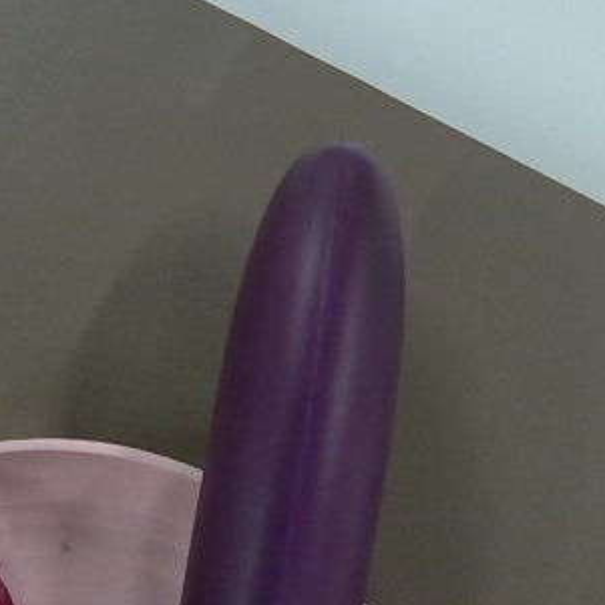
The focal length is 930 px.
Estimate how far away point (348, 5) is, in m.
0.429
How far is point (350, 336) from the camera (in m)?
0.202
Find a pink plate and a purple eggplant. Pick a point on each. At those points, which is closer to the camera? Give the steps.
Pink plate: pixel (81, 523), depth: about 25.0 cm
Purple eggplant: pixel (300, 431), depth: about 19.5 cm
Comparison: 19.5 < 25.0
Answer: purple eggplant
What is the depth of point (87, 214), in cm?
28.7
